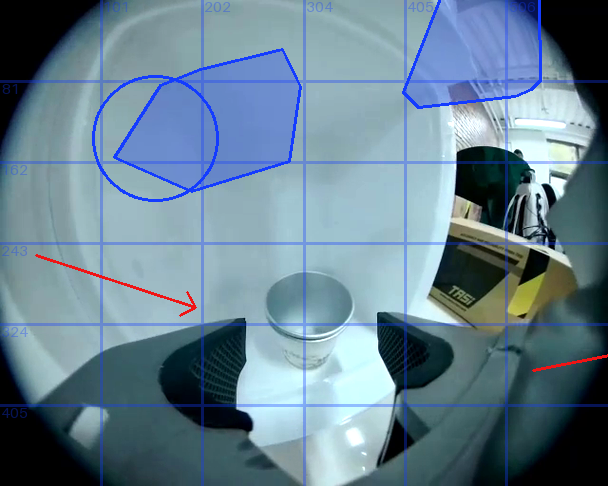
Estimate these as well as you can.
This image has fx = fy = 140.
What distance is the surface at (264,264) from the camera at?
22.1 cm.
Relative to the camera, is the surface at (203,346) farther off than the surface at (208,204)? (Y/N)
N.
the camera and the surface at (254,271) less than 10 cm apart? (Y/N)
N.
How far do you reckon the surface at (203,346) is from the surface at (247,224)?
16.9 cm.
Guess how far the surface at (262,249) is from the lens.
21.3 cm.
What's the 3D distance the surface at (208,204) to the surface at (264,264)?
12.0 cm.
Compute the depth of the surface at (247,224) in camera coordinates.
19.2 cm.
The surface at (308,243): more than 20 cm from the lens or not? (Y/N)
Y.
